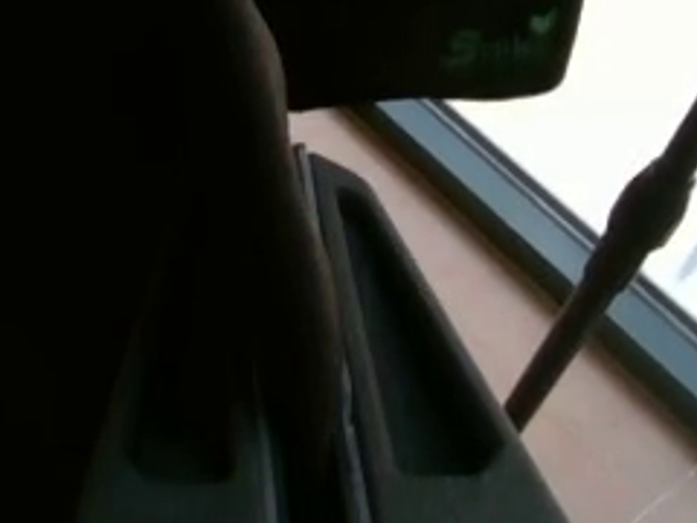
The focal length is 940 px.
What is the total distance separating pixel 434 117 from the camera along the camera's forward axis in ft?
5.447

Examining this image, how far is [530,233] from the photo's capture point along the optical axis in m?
1.550

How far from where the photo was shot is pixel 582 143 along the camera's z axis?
1.599 metres

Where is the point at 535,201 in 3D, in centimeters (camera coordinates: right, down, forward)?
(30.1, -9.9, 160.9)

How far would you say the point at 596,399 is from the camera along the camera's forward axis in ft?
4.722

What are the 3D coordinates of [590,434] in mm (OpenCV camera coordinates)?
(335, 243, 1400)

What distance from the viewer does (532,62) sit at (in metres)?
0.784

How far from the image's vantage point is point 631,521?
1334 millimetres

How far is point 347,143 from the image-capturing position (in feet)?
5.465

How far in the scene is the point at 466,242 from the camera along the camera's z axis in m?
1.569

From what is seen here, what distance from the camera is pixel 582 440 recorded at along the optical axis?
1.394m

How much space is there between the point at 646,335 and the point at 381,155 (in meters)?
0.515

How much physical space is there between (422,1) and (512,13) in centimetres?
7.5

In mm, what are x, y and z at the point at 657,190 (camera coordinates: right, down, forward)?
(151, -36, 493)
